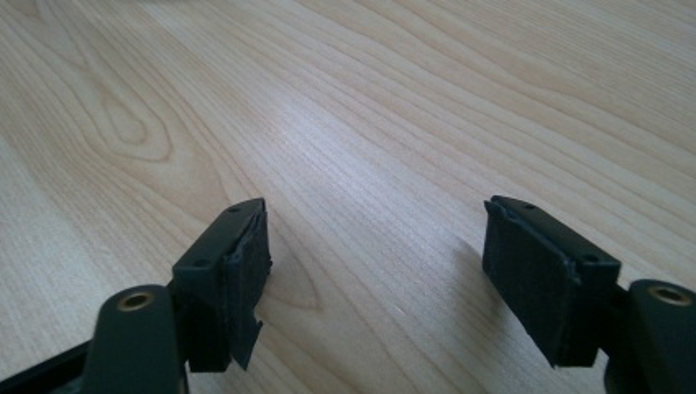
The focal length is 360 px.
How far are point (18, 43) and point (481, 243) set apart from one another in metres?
0.211

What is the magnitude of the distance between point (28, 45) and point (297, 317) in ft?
0.568

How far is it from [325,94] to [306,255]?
2.68 inches

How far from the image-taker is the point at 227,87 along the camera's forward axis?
0.145 m

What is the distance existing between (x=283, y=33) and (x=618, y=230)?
0.498 ft

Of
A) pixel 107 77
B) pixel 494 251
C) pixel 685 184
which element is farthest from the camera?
pixel 107 77

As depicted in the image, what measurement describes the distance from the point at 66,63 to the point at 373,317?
6.51 inches

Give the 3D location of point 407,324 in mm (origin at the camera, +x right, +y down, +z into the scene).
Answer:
(17, 35, 99)

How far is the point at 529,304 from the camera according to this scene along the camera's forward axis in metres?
0.074

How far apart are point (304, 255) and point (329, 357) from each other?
0.030 meters

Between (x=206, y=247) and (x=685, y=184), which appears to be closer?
(x=206, y=247)

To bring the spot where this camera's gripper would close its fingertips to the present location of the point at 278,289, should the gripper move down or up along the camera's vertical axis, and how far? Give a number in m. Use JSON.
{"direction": "down", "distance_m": 0.020}

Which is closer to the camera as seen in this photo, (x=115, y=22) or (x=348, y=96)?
(x=348, y=96)

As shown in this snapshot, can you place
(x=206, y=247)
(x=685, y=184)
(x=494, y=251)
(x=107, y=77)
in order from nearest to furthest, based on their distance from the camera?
(x=206, y=247)
(x=494, y=251)
(x=685, y=184)
(x=107, y=77)

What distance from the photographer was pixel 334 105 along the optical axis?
0.459 feet

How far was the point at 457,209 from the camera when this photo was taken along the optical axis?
11.7cm

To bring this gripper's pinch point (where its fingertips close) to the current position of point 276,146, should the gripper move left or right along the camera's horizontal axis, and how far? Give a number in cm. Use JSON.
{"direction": "left", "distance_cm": 3.4}

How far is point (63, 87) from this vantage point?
0.473 ft

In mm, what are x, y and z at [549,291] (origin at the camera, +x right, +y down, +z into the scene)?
(39, 18, 68)

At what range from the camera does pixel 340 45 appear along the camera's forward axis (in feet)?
0.520

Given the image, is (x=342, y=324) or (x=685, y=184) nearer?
(x=342, y=324)

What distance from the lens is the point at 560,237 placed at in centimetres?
6.9

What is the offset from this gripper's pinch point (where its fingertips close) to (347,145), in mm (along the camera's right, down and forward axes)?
(-9, -25, 18)

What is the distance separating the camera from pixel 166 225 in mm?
113

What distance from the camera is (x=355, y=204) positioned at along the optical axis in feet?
0.386

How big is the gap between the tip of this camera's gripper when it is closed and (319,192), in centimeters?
2.1

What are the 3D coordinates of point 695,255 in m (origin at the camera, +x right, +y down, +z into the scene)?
(0.106, 0.018, 0.109)
